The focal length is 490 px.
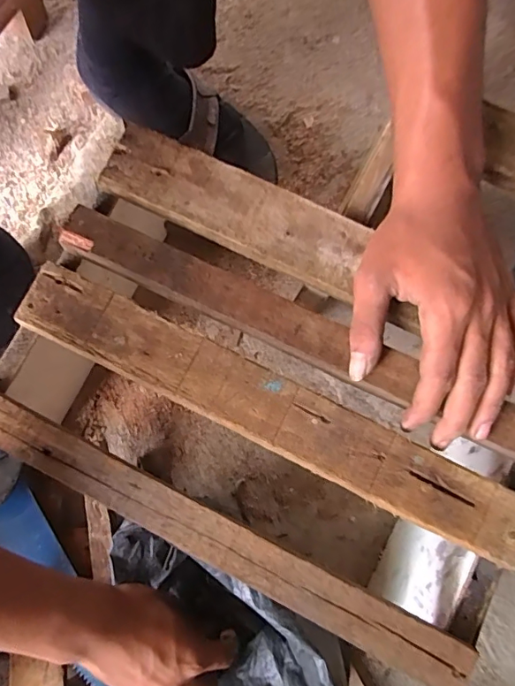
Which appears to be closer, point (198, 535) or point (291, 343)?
point (198, 535)

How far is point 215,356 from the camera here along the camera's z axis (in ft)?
1.08

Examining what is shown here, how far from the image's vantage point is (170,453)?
1.549ft

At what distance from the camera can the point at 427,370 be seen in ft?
1.01

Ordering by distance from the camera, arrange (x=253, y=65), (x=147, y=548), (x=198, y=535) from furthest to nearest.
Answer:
(x=253, y=65) > (x=147, y=548) > (x=198, y=535)

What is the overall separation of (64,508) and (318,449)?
0.852ft

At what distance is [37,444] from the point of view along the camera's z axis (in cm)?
30.8

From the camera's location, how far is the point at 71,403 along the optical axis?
1.550 feet

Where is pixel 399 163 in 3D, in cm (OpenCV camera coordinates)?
(8.6, -10.9, 33.1)

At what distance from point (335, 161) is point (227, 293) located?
0.30 meters

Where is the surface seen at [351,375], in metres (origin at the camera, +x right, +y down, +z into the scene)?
(0.058, 0.023, 0.327)

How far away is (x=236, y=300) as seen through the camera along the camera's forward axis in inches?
13.40

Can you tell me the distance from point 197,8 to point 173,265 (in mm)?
177

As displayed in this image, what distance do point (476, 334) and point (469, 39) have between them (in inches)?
6.45

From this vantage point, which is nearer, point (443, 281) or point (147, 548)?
point (443, 281)

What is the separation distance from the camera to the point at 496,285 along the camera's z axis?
31.8 centimetres

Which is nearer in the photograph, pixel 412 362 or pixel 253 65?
pixel 412 362

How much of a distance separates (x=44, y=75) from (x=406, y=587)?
27.12 inches

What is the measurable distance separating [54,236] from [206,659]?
439 millimetres

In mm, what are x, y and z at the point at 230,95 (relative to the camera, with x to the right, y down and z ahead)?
(-35, -274, 582)

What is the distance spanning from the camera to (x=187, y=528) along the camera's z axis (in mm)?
303

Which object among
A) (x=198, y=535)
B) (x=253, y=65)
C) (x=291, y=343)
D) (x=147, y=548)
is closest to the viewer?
(x=198, y=535)

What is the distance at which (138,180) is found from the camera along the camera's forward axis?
0.36 meters
